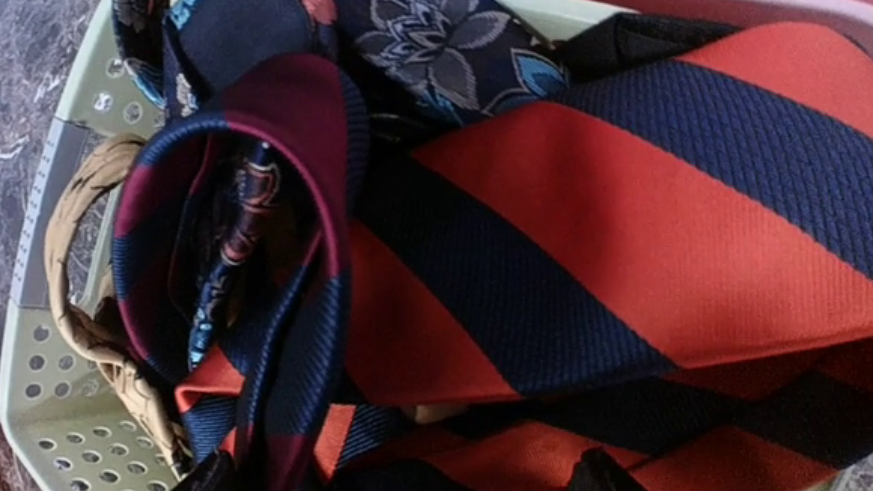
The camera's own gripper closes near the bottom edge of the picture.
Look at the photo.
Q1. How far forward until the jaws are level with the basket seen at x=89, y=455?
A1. 58 millimetres

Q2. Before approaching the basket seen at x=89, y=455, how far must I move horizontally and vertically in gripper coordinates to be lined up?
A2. Left 141 millimetres, down 87 millimetres

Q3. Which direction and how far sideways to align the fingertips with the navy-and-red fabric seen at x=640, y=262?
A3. Right 33 millimetres

